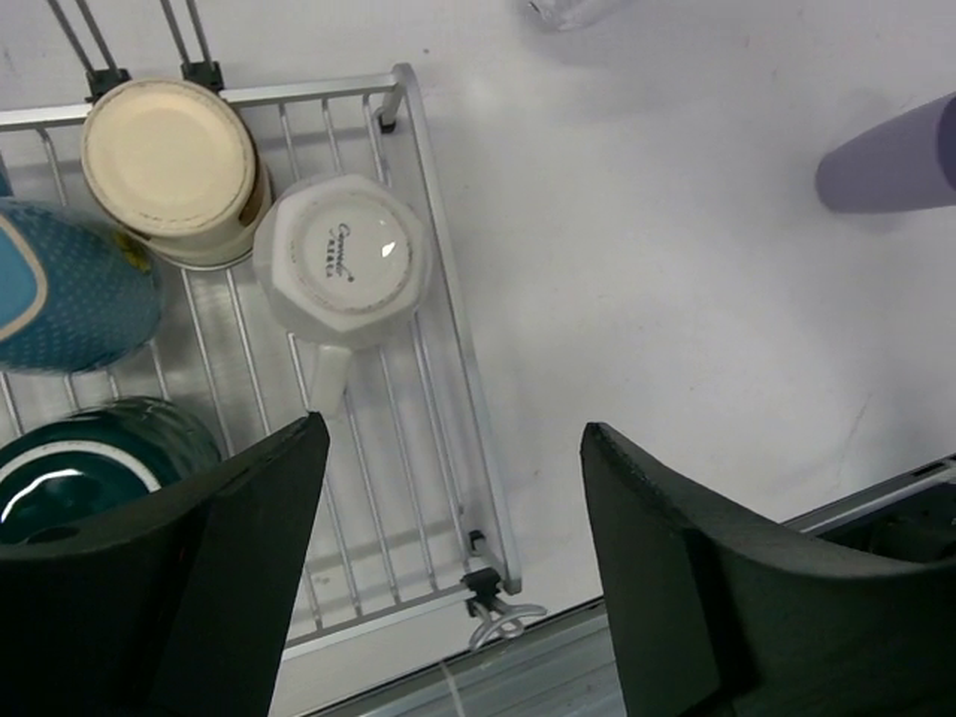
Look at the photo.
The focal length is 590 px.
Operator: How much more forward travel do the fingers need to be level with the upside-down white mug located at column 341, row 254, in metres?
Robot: Around 0.098 metres forward.
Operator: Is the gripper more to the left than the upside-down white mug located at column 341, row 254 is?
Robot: no
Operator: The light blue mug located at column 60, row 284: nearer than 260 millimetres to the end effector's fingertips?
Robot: yes
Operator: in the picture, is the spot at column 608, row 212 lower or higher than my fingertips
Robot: In the picture, the spot at column 608, row 212 appears higher than the fingertips.
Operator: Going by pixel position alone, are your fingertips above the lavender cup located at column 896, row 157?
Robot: No.
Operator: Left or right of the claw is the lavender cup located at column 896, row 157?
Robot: Right, that's it.
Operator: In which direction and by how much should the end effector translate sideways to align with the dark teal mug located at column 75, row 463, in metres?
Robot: 0.154 metres left, approximately.
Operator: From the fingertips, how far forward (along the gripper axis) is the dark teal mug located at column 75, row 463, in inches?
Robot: Estimated 1.2 inches.
